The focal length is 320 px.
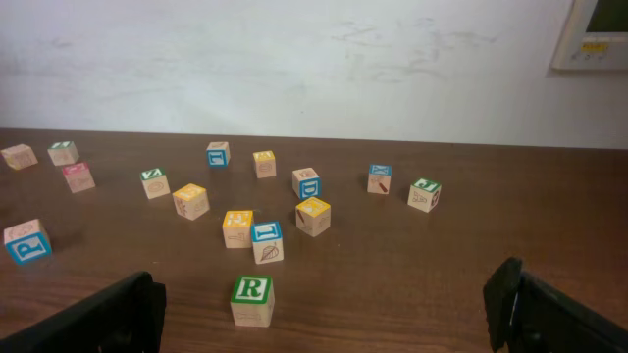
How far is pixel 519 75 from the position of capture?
0.535 m

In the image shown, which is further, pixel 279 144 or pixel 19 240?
pixel 279 144

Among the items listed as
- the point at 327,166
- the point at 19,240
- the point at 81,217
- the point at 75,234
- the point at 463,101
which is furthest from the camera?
the point at 463,101

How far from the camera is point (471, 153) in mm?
570

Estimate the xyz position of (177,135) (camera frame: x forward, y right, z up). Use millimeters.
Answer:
(651, -275, 82)

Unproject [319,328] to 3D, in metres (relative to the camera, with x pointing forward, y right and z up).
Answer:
(0.270, 0.007, -0.131)

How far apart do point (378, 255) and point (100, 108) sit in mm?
630

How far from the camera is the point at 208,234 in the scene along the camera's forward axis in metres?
0.380

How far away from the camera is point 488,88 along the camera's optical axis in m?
0.553

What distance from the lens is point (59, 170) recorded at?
20.72 inches

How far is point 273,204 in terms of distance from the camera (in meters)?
0.433

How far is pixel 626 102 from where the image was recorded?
0.540 meters

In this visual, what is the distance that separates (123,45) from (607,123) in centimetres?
88.4

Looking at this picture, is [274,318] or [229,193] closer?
[274,318]

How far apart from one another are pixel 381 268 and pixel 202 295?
17.9 centimetres

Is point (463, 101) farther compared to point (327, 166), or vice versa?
point (463, 101)

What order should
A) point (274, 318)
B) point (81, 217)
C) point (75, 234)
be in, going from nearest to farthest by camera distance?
point (274, 318), point (75, 234), point (81, 217)

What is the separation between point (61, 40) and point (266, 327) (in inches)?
25.70

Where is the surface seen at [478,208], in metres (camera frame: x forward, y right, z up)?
(0.424, 0.224, -0.044)

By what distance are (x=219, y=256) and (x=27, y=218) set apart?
27.7cm

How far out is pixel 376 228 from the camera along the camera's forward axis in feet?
1.270

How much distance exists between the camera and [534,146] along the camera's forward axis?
59.4cm

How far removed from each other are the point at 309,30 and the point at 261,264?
395mm
